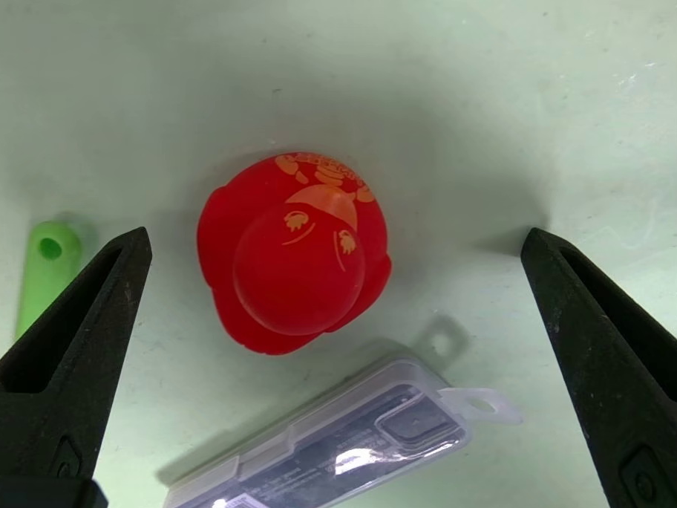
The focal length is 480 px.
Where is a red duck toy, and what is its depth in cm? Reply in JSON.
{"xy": [290, 231], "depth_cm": 9.0}
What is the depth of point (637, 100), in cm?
10.0
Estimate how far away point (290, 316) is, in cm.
9.5
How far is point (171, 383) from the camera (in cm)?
16.7
